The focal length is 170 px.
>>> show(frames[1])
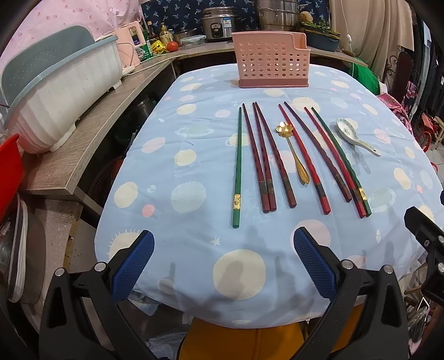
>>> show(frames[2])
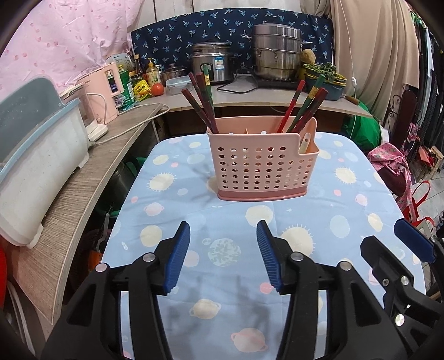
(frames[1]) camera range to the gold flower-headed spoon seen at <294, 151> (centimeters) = 23.2
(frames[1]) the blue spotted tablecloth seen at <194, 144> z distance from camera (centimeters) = 27.1
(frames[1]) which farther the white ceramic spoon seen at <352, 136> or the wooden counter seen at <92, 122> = wooden counter
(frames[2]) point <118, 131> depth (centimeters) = 48.6
